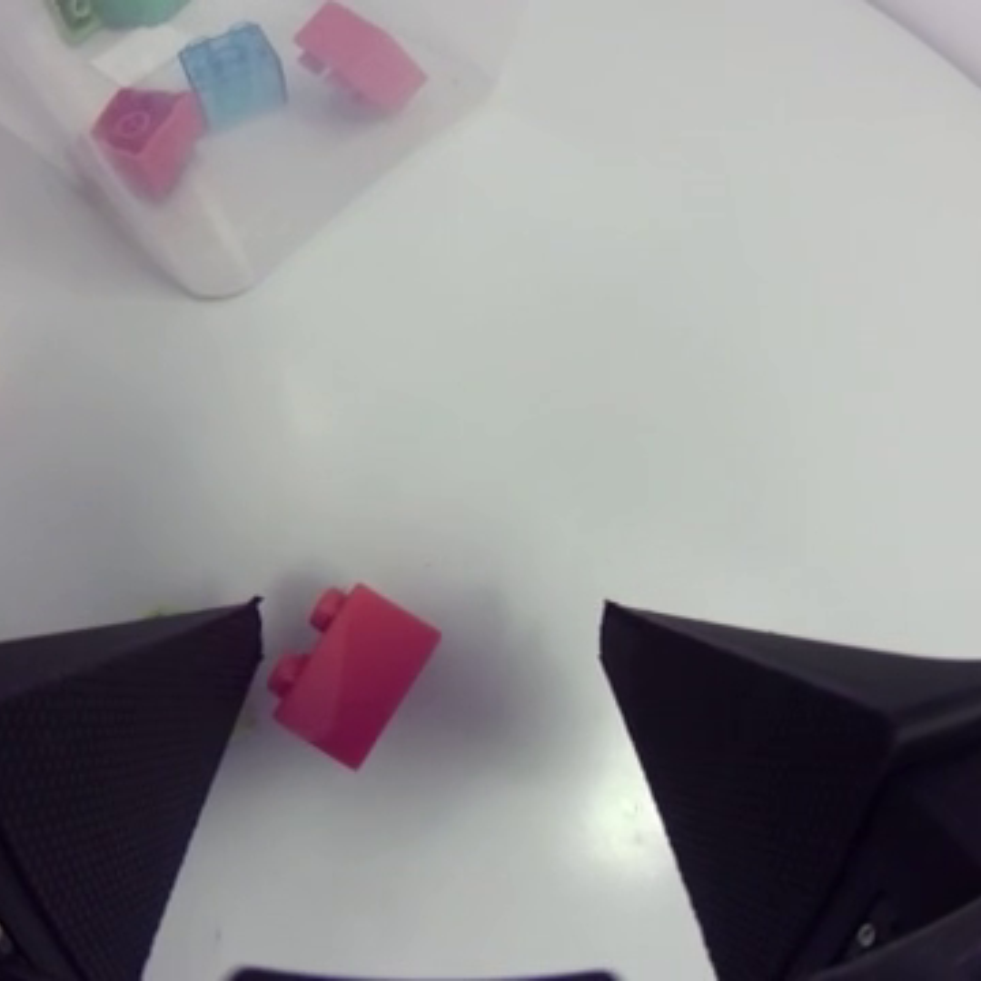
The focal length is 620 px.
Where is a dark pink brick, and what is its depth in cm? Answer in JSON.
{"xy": [358, 668], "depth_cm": 11.0}
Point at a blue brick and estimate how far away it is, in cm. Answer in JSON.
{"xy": [238, 74], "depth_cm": 17.6}
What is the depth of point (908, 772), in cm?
3.7
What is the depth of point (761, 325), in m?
0.174
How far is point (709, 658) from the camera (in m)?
0.072
